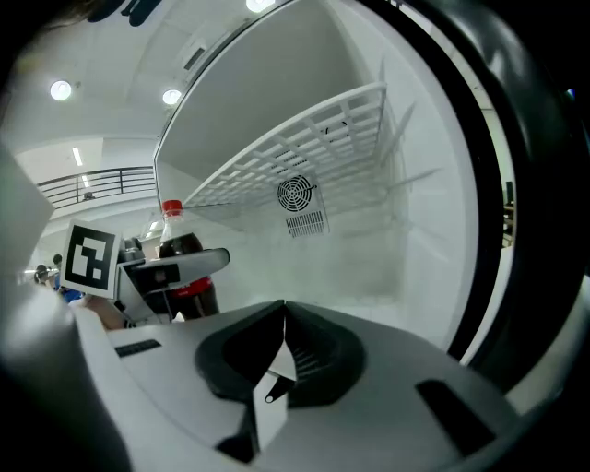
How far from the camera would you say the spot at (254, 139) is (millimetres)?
254 millimetres or so.
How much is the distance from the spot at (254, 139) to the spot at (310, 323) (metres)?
Roughly 0.323 metres.
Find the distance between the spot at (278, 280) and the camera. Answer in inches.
It's about 15.3 inches away.
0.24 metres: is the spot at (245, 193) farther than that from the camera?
yes
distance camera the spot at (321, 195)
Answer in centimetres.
Approximately 27.6 centimetres.
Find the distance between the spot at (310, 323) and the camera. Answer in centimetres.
It's about 7.7 centimetres away.
